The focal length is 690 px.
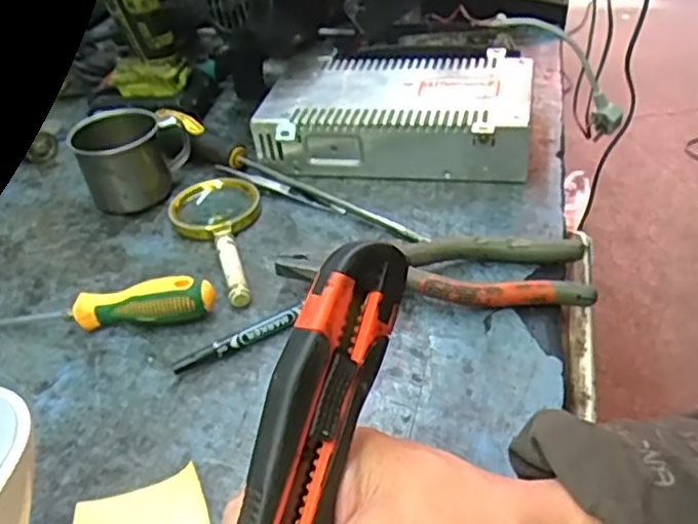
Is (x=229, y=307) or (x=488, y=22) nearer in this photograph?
(x=229, y=307)

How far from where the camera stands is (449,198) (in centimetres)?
52.2

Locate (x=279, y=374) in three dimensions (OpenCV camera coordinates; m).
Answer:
(-0.024, 0.039, 0.244)

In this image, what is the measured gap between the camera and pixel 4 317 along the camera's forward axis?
468 millimetres

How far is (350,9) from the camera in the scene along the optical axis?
26.22 inches

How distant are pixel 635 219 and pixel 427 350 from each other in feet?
4.996

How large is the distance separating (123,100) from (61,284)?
23.2 centimetres

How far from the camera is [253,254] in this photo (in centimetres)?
49.7

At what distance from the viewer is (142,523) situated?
0.323 metres

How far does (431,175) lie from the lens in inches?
21.39

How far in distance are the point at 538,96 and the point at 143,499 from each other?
0.493 m

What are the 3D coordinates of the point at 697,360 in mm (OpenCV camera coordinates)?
(714, 201, 1423)

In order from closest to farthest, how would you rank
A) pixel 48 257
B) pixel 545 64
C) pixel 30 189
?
1. pixel 48 257
2. pixel 30 189
3. pixel 545 64

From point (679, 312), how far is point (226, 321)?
1340 millimetres

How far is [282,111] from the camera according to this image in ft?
1.815

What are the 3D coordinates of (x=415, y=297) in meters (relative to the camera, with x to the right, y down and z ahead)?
(0.042, 0.022, 0.439)

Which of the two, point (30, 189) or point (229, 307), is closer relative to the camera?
point (229, 307)

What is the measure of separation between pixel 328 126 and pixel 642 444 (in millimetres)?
338

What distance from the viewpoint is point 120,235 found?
1.739 ft

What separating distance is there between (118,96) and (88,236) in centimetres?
18.0

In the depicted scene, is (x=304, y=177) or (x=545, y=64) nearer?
(x=304, y=177)

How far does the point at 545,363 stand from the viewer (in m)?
0.393

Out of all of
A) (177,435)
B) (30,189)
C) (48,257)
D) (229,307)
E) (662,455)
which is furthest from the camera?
(30,189)
